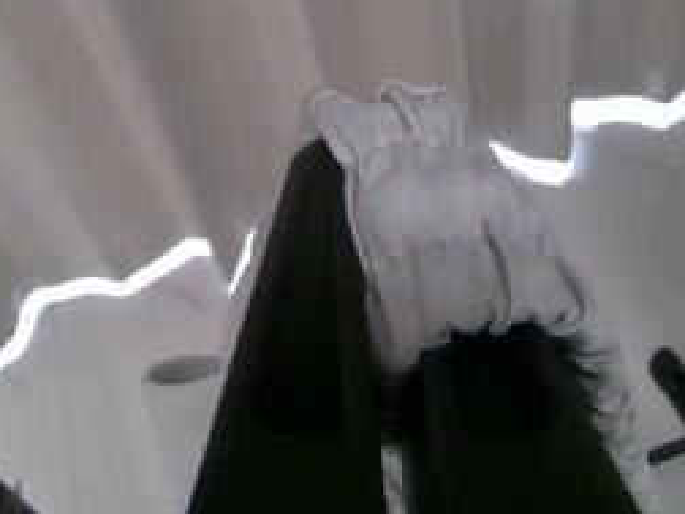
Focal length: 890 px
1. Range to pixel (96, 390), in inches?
54.6
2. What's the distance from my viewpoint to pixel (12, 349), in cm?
143.9
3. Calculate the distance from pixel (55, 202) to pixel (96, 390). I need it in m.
0.305
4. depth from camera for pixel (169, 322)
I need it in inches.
56.6
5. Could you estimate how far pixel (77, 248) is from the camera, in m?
1.402
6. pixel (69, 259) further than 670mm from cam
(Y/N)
Y
